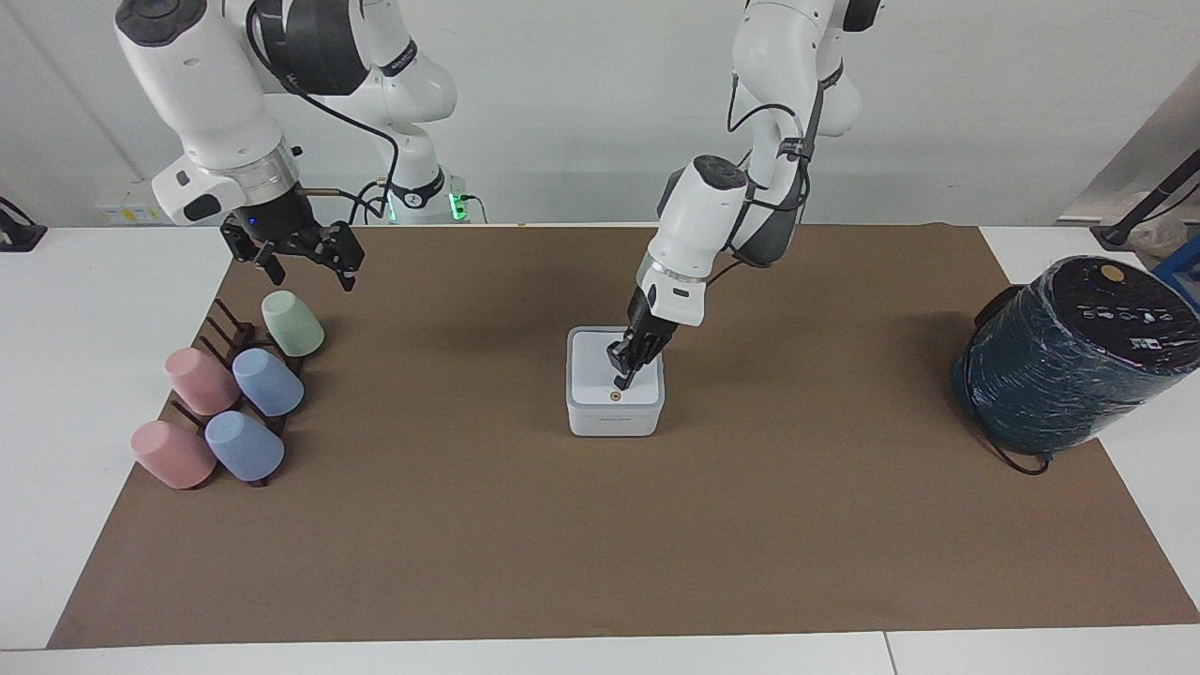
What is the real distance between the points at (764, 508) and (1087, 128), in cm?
187.0
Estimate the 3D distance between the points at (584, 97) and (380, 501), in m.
1.275
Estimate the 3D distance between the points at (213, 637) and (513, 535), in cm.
41.4
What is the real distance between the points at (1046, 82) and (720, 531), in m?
1.767
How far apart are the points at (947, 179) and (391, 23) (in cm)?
185.8
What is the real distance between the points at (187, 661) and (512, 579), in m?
0.430
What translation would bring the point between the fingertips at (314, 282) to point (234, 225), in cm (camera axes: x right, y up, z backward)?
-4.9, 5.7, 8.4
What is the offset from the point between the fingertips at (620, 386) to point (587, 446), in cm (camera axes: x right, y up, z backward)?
-5.1, -10.5, -7.2
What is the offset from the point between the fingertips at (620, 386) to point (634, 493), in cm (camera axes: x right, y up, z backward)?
2.3, -17.0, -2.7
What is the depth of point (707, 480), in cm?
91.7
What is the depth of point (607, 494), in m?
0.900
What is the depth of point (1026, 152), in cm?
191.0
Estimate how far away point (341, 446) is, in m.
0.936
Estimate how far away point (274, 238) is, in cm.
62.1
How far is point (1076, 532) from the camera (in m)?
0.887
